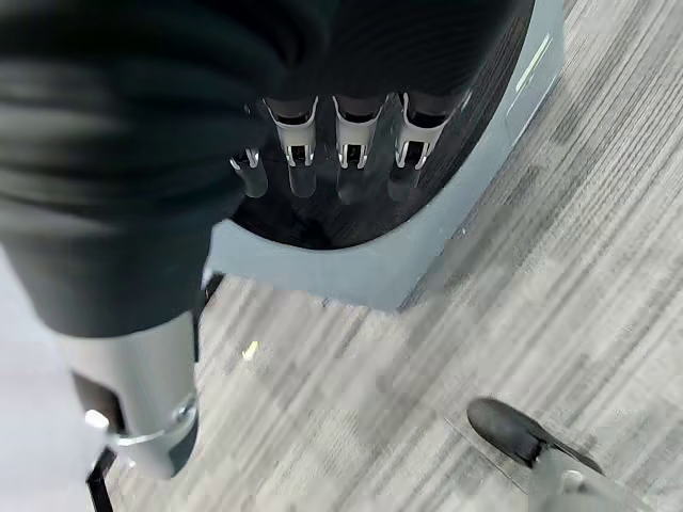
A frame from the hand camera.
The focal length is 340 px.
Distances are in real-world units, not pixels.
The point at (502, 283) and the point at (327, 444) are 490 millimeters apart.
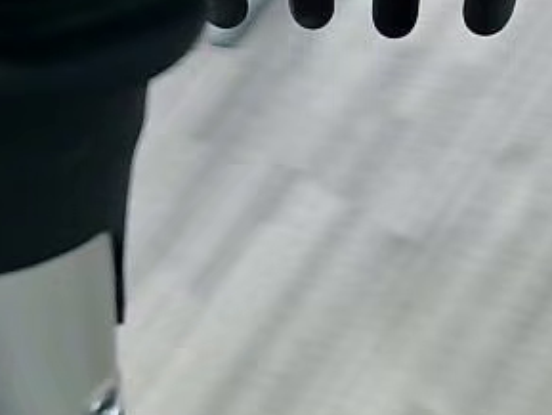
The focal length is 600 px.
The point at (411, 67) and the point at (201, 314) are 423 millimeters apart.
